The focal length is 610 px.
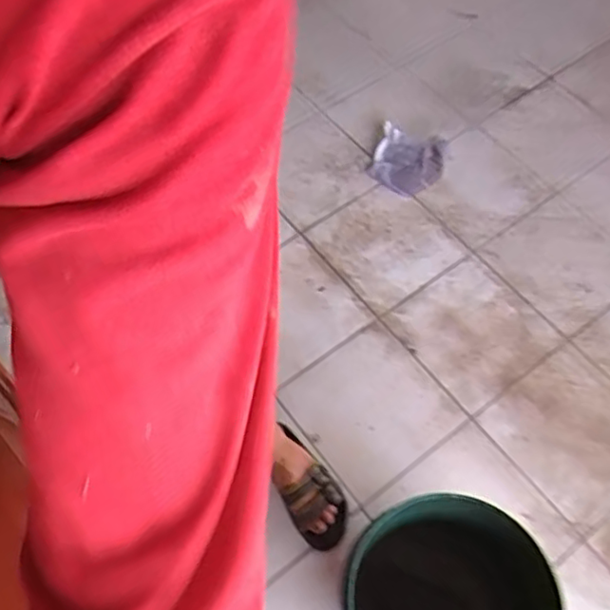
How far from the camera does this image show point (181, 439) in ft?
0.790

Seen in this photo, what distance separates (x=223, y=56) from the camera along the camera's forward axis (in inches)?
6.80

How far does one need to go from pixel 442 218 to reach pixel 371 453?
0.616m

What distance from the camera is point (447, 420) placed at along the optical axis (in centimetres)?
127.7

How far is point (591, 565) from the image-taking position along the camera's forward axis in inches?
45.41

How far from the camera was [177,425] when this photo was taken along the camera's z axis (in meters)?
0.237

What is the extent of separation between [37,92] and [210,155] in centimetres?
5.0

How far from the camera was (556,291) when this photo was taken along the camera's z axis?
1.389 metres

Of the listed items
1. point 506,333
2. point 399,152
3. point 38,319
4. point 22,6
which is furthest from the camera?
point 399,152

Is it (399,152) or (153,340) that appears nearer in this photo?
(153,340)

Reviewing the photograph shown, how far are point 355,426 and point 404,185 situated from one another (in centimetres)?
64.5

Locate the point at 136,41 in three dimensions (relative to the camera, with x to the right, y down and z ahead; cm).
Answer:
(-4.4, -6.9, 16.1)

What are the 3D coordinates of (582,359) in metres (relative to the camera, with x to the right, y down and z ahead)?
(0.604, 0.119, 1.334)

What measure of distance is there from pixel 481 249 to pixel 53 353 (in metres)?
1.394

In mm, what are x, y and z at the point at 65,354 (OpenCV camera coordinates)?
(-83, 17, 212)

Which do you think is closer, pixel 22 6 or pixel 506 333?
pixel 22 6

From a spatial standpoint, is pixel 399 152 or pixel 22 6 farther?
pixel 399 152

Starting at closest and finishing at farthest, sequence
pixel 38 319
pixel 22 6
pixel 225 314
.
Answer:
pixel 22 6 < pixel 38 319 < pixel 225 314

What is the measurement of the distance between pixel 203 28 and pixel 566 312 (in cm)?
135.5

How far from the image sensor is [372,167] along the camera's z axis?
1588 millimetres

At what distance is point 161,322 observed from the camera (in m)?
0.217

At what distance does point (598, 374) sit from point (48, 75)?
1.365 meters

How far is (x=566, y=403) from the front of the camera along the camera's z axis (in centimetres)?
129.7
